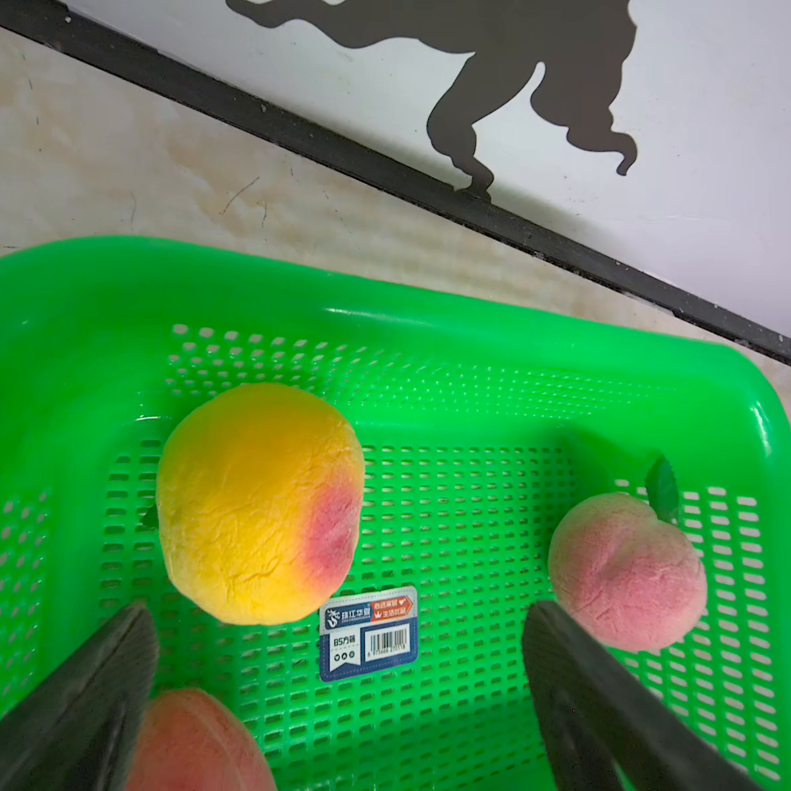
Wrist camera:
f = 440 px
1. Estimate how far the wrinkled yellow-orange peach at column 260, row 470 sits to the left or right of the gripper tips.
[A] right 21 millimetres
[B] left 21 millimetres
[B] left 21 millimetres
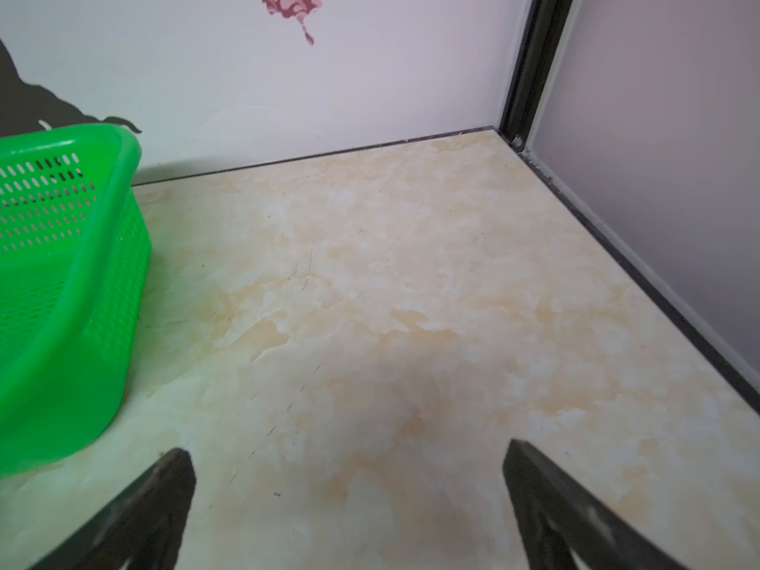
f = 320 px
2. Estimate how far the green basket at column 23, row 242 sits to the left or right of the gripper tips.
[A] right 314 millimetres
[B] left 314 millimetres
[B] left 314 millimetres
